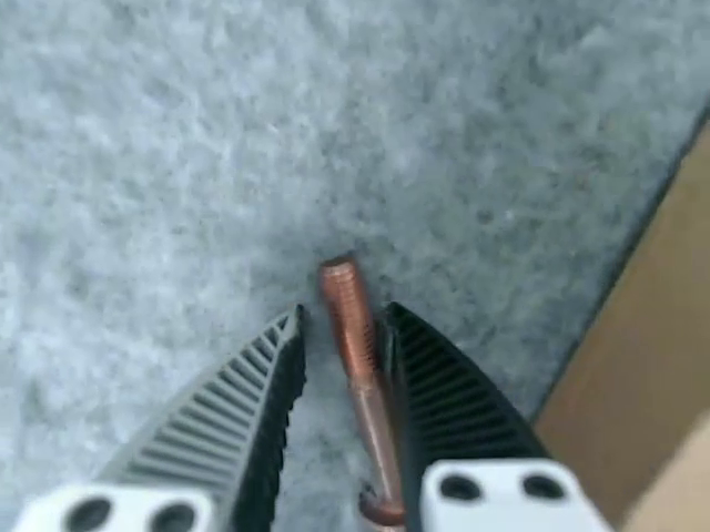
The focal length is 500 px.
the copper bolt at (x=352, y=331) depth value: 113 mm
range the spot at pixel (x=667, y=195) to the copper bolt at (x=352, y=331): 78 mm
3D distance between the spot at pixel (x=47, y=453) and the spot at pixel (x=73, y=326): 37 mm
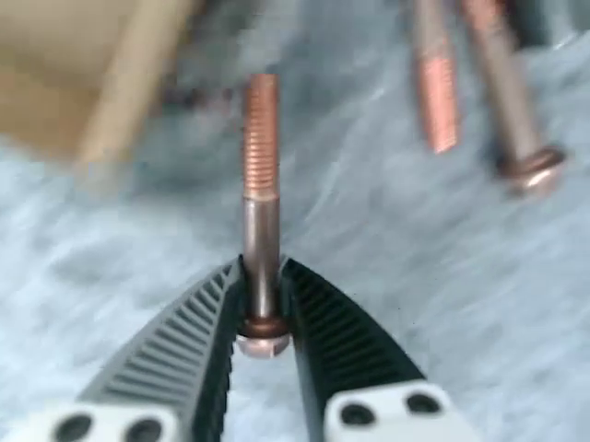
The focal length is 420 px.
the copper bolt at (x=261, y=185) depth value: 117 mm
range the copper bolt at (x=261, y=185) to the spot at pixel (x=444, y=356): 102 mm
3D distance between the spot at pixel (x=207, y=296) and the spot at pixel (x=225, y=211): 37 mm
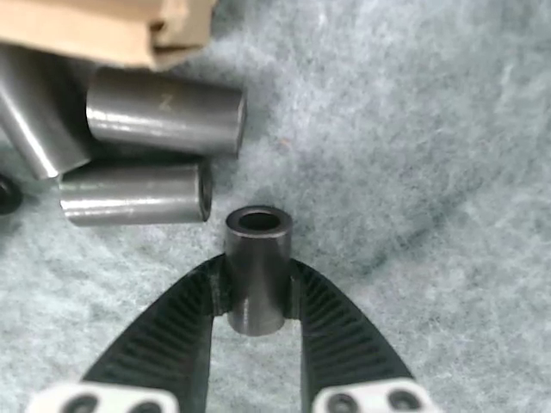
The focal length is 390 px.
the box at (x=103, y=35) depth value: 56 mm
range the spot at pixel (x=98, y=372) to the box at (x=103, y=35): 63 mm
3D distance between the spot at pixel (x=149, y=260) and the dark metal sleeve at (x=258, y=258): 40 mm
